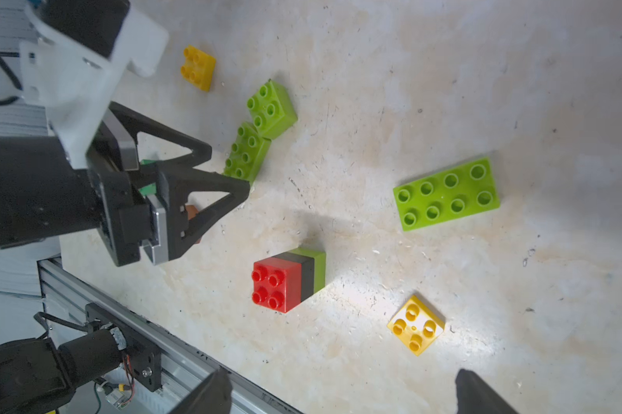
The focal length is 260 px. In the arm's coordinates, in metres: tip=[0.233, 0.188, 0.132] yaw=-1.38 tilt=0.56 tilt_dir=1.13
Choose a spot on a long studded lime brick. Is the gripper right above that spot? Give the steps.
Long studded lime brick: at (456, 194)
Where the gripper would land: (416, 278)
Error right in the image ≈ 0.025 m
Error up in the image ≈ 0.061 m
Image right, in the arm's axes = (cos(yaw), sin(yaw)) = (cos(-1.38), sin(-1.38)) = (0.190, -0.982)
Image up, in the arm's axes = (-sin(yaw), cos(yaw)) = (0.982, 0.190)
Move = error right × image right + error up × image up = 0.025 × (0.190, -0.982) + 0.061 × (0.982, 0.190) = (0.065, -0.013) m
Goal = tip + move = (0.233, 0.188) + (0.065, -0.013) = (0.298, 0.175) m
Distance to move = √(0.065² + (-0.013)²) = 0.066 m
Lined up (within 0.02 m)? 0.066 ≥ 0.02, so no
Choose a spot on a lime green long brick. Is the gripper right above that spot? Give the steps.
Lime green long brick: at (251, 147)
Where the gripper would land: (416, 278)
Error right in the image ≈ -0.152 m
Error up in the image ≈ 0.099 m
Image right, in the arm's axes = (cos(yaw), sin(yaw)) = (cos(-1.38), sin(-1.38)) = (0.190, -0.982)
Image up, in the arm's axes = (-sin(yaw), cos(yaw)) = (0.982, 0.190)
Move = error right × image right + error up × image up = -0.152 × (0.190, -0.982) + 0.099 × (0.982, 0.190) = (0.068, 0.168) m
Goal = tip + move = (0.233, 0.188) + (0.068, 0.168) = (0.301, 0.356) m
Distance to move = √(0.068² + 0.168²) = 0.181 m
Lined up (within 0.02 m)? 0.181 ≥ 0.02, so no
